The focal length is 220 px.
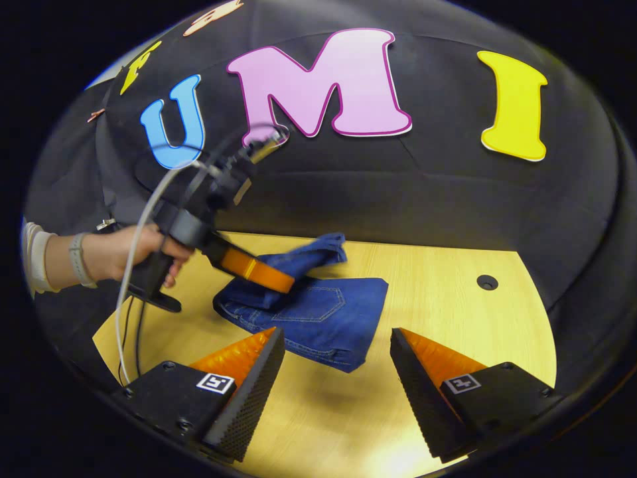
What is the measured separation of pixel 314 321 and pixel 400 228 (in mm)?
336

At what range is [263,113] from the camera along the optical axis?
0.389 m

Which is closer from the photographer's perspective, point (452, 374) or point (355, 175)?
point (452, 374)

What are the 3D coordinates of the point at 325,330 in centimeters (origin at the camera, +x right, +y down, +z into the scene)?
(1.0, 16.9, 31.5)

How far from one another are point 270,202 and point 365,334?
1.493ft

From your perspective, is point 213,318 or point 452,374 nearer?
point 452,374

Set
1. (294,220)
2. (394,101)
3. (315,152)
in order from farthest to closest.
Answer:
(294,220) → (315,152) → (394,101)

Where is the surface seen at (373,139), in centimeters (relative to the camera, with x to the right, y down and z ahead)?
(10.6, -22.4, 36.9)

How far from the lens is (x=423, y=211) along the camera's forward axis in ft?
1.466

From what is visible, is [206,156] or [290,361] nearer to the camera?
[290,361]

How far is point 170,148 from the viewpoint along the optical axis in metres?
0.514

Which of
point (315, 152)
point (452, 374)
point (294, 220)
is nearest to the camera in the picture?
point (452, 374)

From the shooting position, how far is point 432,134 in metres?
0.316

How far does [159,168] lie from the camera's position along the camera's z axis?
592mm

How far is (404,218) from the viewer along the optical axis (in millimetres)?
481

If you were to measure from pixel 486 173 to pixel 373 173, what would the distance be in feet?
0.823

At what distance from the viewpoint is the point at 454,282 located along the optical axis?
1.292 ft

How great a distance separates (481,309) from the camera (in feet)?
1.016

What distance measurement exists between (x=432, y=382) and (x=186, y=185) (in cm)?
80.8

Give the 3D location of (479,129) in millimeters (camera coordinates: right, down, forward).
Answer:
(302, -242, 264)

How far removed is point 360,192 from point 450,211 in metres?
0.217

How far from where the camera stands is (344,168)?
0.436 meters

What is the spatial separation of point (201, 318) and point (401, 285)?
463 millimetres
